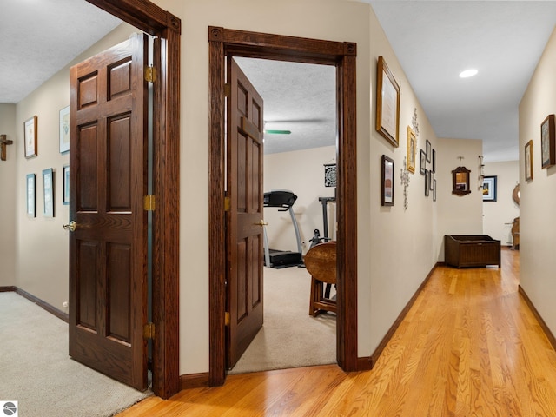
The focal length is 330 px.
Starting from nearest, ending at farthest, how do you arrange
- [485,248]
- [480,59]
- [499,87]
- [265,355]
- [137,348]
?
[137,348]
[265,355]
[480,59]
[499,87]
[485,248]

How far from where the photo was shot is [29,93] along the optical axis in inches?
144

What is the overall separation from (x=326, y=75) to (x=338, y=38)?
1330mm

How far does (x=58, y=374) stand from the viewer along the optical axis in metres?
2.02

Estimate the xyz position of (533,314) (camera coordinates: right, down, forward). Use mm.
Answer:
(2484, 1025, 3225)

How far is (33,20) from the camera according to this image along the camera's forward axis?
232 cm

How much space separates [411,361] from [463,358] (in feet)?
1.25

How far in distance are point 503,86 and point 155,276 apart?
13.0ft

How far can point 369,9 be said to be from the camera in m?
2.14

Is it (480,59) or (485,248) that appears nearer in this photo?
(480,59)

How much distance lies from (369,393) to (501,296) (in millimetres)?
3012

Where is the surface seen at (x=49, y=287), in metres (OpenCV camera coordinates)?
(-2.26, 0.78, 3.28)

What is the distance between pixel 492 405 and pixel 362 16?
2.35 metres

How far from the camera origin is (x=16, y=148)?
158 inches

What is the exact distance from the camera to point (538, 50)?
278 centimetres

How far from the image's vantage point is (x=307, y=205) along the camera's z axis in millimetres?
7043

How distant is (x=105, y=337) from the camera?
199cm

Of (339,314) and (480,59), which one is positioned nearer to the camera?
(339,314)

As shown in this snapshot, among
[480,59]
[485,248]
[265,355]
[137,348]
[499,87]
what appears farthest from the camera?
[485,248]

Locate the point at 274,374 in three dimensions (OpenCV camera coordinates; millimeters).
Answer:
(-24, 1025, 2047)

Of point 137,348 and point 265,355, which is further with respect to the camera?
point 265,355

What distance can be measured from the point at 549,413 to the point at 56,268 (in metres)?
3.81

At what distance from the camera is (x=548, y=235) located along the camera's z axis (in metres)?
2.72
